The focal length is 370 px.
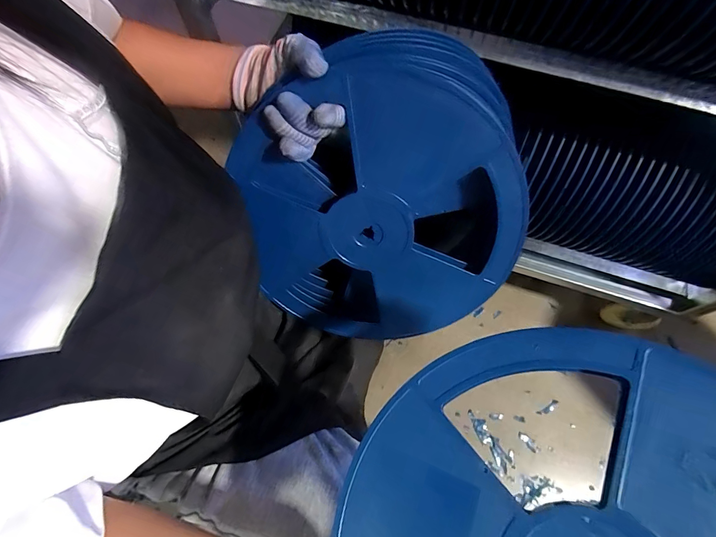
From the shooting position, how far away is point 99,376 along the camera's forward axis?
0.215 meters

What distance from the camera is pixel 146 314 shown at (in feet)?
0.805

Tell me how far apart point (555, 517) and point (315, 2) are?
617mm

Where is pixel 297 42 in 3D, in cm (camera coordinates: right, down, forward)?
(-5.1, -19.3, 31.5)

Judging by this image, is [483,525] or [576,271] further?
[576,271]

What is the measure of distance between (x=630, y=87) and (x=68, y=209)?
0.578 m

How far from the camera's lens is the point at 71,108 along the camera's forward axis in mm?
207

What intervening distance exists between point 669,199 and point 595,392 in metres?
0.467

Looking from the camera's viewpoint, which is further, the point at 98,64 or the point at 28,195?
the point at 98,64

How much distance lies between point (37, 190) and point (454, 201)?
0.340 metres

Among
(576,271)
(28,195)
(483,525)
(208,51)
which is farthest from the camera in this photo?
(576,271)

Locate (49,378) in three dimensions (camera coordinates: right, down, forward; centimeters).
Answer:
(-15.9, 5.6, 19.0)

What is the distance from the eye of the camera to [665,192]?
569 millimetres

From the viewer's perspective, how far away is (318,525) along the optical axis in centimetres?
38.1

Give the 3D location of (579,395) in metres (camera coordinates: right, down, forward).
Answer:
(0.504, 0.289, 0.840)

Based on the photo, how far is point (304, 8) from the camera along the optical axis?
0.523 m

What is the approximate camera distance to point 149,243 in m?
0.244

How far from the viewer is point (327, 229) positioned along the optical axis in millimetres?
411

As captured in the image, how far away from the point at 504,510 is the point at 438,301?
232 mm

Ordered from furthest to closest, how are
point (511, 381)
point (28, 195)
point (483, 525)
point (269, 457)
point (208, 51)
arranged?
point (511, 381) > point (269, 457) > point (208, 51) > point (483, 525) > point (28, 195)

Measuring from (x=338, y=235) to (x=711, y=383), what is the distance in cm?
32.3

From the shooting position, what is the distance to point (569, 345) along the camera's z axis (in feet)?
0.890

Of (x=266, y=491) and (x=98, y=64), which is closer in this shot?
(x=98, y=64)
